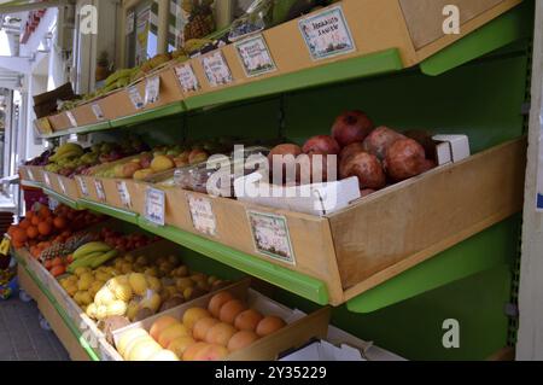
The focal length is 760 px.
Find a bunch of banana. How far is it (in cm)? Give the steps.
Pixel: (92, 256)
Endpoints: (68, 267), (114, 249)
Apparent size = sqrt((114 - 68)^2 + (267 - 249)^2) = 49 px
Physical size: about 19.8 cm
Depth = focal length * physical size / apparent size = 760 * 19.8 / 49 = 307.1 cm
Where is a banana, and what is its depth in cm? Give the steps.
Pixel: (91, 249)
Endpoints: (74, 254), (109, 245)
Apparent size = sqrt((109 - 74)^2 + (254 - 245)^2) = 36 px
Physical size: about 14.6 cm
Depth = focal length * physical size / apparent size = 760 * 14.6 / 36 = 308.2 cm
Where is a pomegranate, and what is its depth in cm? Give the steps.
Pixel: (365, 170)
Endpoints: (343, 162), (385, 180)
Apparent size = sqrt((385 - 343)^2 + (180 - 162)^2) = 46 px
Physical size: about 8.3 cm
Depth = focal length * physical size / apparent size = 760 * 8.3 / 46 = 137.1 cm
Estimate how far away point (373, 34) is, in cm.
129.3
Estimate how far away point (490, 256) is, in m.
1.478
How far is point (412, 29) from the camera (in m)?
1.250
